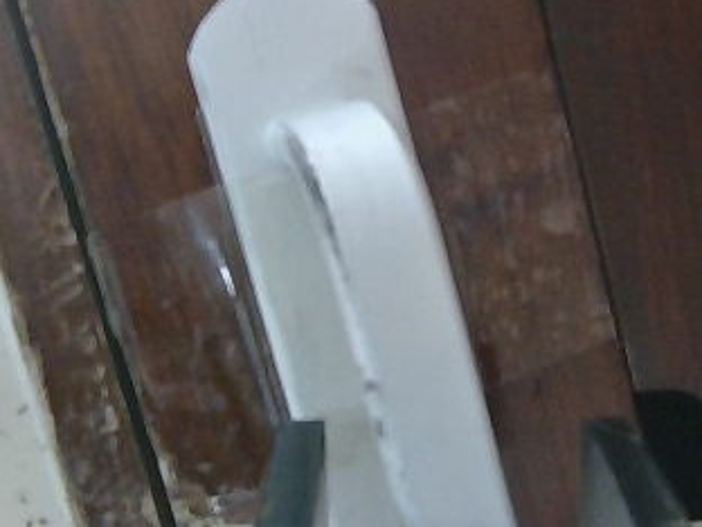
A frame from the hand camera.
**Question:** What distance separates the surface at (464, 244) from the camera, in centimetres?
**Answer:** 17.1 centimetres.

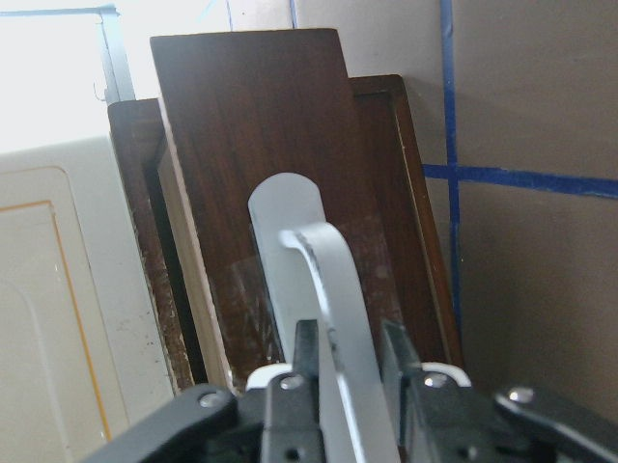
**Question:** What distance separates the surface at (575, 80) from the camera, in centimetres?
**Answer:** 21.6 centimetres.

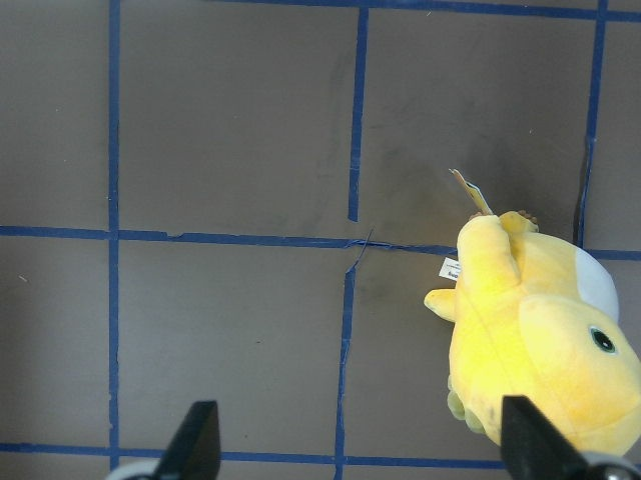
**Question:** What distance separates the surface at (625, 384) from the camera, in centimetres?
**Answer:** 27.5 centimetres.

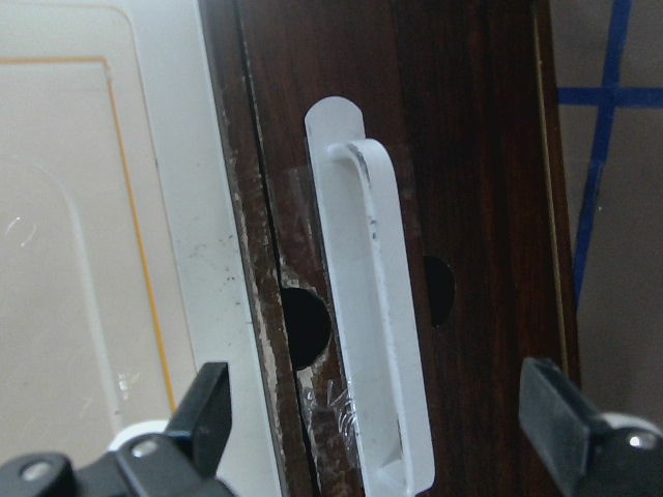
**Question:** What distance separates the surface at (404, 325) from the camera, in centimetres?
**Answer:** 20.4 centimetres.

